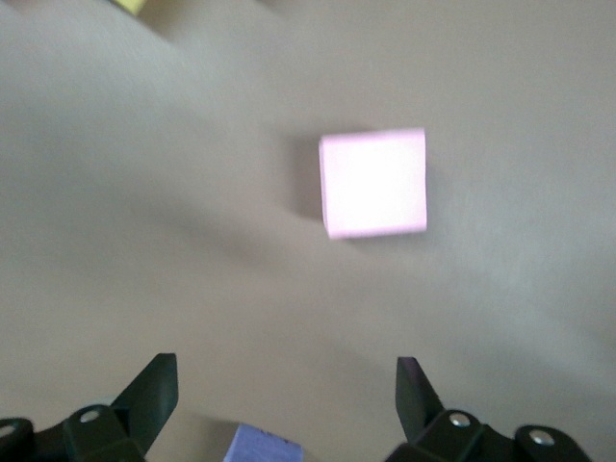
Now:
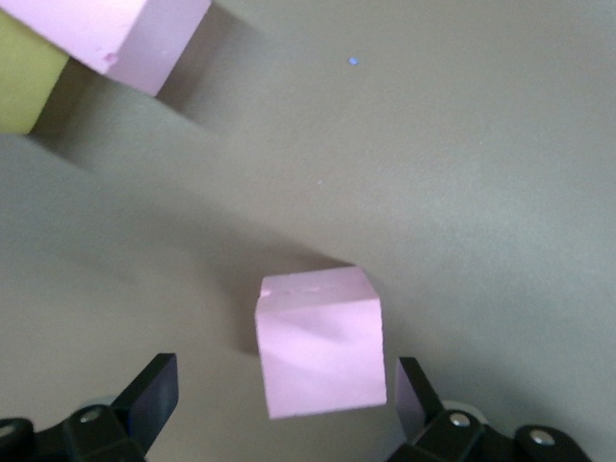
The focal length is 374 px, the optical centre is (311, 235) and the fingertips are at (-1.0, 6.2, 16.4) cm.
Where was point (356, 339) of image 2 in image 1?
[404, 169]
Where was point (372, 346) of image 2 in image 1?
[416, 176]
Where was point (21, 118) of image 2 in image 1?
out of view
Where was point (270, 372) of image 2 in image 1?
[331, 191]
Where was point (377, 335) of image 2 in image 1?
[421, 167]
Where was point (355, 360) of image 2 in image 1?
[403, 187]
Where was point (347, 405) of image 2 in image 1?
[394, 227]
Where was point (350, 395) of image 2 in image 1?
[397, 218]
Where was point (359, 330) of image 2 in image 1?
[406, 161]
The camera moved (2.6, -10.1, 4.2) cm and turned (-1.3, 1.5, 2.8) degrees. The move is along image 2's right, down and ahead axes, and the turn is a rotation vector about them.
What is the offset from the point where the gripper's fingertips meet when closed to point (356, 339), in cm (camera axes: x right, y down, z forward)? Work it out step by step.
Match in image 1: (404, 169)
Lens distortion: small
Corrected for the turn = (404, 169) rotated by (1.3, -1.5, -2.8) degrees = (391, 156)
Shift in y = 156 - 339 = -183 px
Pixels from centre = 156 - 235 = -79 px
Depth = (focal length × move down - pixels from centre × move ahead) / shift = (374 × (-10.1) - (-79) × 4.2) / (-183) = (-3777.4 - (-331.8)) / (-183) = -3445.6 / (-183) = 18.8 cm
Right of the camera = (x - centre x) × depth / focal length = (356 - 311) × 18.8 / 374 = 2.3 cm
Down from the camera = (y - centre y) × depth / focal length = (339 - 235) × 18.8 / 374 = 5.2 cm
Offset = (right, down, depth) - fingertips = (2.3, 5.2, 18.8) - (-1.0, 6.2, 16.4) = (3.3, -1.0, 2.4) cm
Would the fingertips close on that exact spot? no
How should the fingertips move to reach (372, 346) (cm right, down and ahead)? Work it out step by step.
Match in image 1: (416, 176)
Lens distortion: small
Corrected for the turn = (416, 176) rotated by (1.3, -1.5, -2.8) degrees = (403, 163)
Shift in y = 163 - 346 = -183 px
Pixels from centre = 163 - 235 = -72 px
Depth = (focal length × move down - pixels from centre × move ahead) / shift = (374 × (-10.1) - (-72) × 4.2) / (-183) = (-3777.4 - (-302.4)) / (-183) = -3475 / (-183) = 19.0 cm
Right of the camera = (x - centre x) × depth / focal length = (372 - 311) × 19.0 / 374 = 3.1 cm
Down from the camera = (y - centre y) × depth / focal length = (346 - 235) × 19.0 / 374 = 5.6 cm
Offset = (right, down, depth) - fingertips = (3.1, 5.6, 19.0) - (-1.0, 6.2, 16.4) = (4.1, -0.6, 2.6) cm
Would the fingertips close on that exact spot? no
